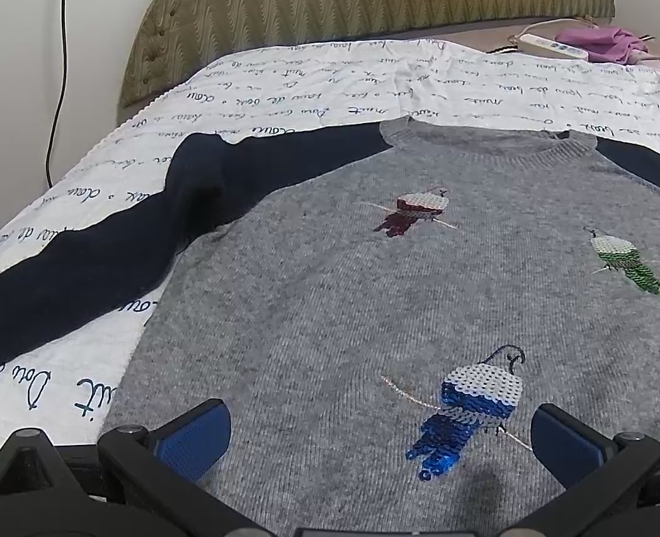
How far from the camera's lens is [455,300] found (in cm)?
23.8

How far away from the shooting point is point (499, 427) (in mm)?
176

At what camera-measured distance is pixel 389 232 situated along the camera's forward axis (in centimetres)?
30.2

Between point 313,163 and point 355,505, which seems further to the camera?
point 313,163

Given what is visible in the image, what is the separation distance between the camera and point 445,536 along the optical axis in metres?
0.058

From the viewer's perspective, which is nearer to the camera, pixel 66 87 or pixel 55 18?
pixel 55 18

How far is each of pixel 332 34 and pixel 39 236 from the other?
0.948m

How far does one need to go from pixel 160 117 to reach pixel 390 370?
0.503m

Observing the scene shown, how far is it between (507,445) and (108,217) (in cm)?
33.3

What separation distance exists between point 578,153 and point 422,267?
23.2 cm

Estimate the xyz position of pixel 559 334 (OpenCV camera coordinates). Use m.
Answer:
(0.114, 0.033, 0.211)

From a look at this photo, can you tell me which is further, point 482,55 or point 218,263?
point 482,55

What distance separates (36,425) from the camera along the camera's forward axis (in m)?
0.201

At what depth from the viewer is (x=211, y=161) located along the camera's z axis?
0.343m

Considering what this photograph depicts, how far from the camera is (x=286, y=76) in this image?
26.64 inches

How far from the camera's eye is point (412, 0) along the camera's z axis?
1148 mm

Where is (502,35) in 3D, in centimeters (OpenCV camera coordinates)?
(48.7, -69.5, 118.8)
